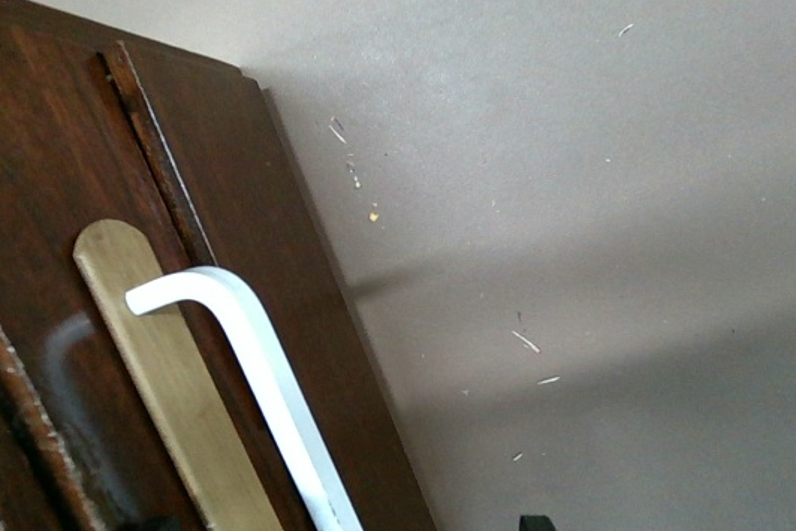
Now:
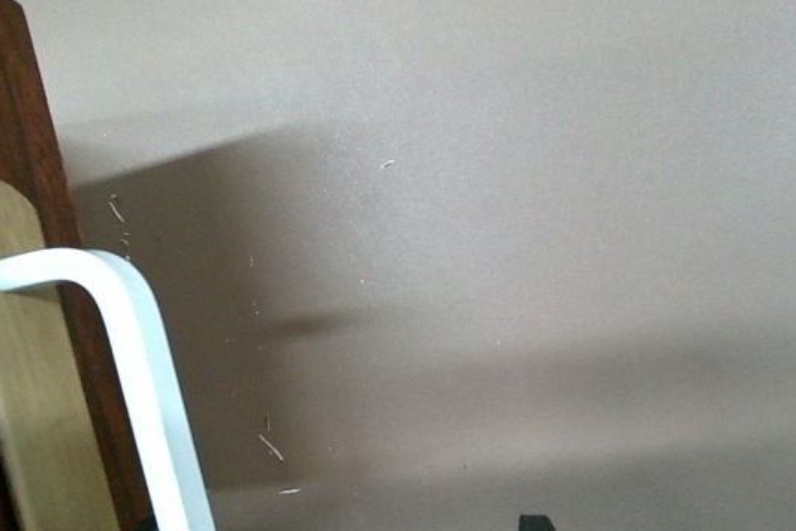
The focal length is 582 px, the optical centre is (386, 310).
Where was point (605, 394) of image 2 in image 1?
out of view
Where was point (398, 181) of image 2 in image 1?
[639, 45]
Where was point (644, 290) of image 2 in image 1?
out of view
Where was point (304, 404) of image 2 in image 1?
[556, 293]
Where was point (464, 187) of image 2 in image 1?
[715, 37]
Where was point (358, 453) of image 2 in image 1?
[617, 333]
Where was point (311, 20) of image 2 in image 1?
out of view
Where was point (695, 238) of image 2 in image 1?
out of view
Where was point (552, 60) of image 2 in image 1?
out of view
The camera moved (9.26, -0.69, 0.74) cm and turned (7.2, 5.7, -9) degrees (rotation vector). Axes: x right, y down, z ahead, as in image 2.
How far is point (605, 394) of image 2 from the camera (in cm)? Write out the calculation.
Same point in image 1: out of view, so can't triangulate
Depth ≈ 26.0 cm
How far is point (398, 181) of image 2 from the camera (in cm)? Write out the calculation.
Same point in image 1: (639, 45)
Lens distortion: small
With the camera's turn undone = (639, 45) rotated by (-7.2, -5.7, 9) degrees = (593, 171)
Shift in x = 593 − 398 = 195 px
Pixels from centre = 593 − 386 = 207 px
Depth = (focal length × move right − pixels from centre × move ahead) ÷ shift = (582 × 9.26 − 207 × 0.74) ÷ 195 = (5389.32 − 153.18) ÷ 195 = 5236.14 ÷ 195 = 26.9 cm
